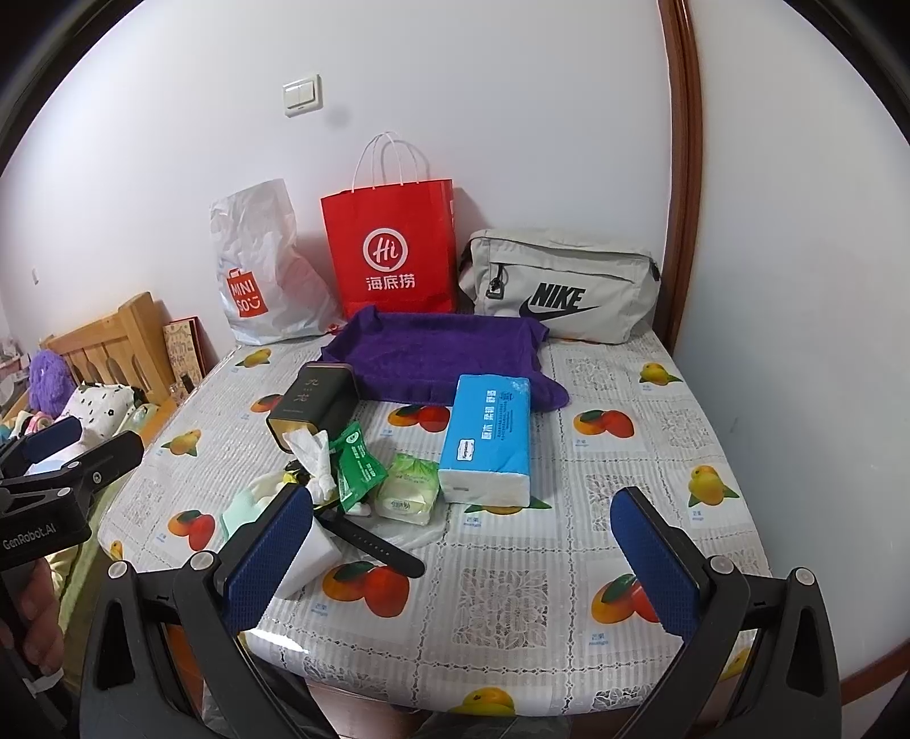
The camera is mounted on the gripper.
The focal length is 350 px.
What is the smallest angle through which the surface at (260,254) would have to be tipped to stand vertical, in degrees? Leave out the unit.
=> 14
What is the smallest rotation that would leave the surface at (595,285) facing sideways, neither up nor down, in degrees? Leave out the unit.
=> 33
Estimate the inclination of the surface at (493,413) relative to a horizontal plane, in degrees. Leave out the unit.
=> 2
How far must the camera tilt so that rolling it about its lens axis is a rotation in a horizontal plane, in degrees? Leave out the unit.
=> 56
